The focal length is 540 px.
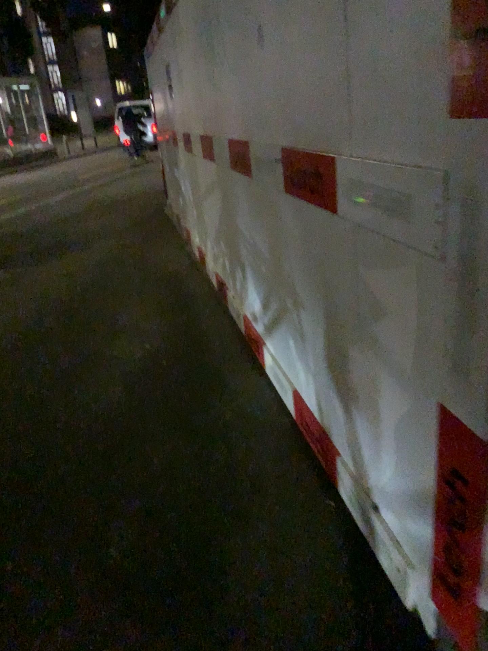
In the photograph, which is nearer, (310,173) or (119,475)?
(310,173)

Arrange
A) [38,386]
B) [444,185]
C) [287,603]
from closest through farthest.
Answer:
[444,185]
[287,603]
[38,386]

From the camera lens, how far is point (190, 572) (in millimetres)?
1636

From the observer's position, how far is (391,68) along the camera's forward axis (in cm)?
103

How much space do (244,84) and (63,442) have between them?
171 cm

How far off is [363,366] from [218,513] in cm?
77

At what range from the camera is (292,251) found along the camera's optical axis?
78.4 inches

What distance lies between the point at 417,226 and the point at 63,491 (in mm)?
1685

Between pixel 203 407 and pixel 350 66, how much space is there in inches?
66.8

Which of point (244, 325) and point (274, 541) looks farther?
point (244, 325)

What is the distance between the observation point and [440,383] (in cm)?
102

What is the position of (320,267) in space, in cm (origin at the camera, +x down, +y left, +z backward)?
(-16, -24, -171)

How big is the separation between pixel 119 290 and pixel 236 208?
1.90 metres

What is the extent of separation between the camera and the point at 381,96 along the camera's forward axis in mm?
1084

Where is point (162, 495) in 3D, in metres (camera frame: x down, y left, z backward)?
(0.65, 0.29, -1.99)

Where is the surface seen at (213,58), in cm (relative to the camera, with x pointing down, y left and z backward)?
(-132, 15, -276)

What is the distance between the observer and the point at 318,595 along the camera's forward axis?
58.6 inches

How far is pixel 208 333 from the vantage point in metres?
3.37

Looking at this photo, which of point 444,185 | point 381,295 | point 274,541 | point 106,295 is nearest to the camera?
point 444,185

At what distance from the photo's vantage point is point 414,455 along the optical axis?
1226 millimetres

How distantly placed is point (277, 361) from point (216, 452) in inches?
20.3

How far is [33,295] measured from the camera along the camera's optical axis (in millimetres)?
4609

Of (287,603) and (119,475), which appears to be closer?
(287,603)
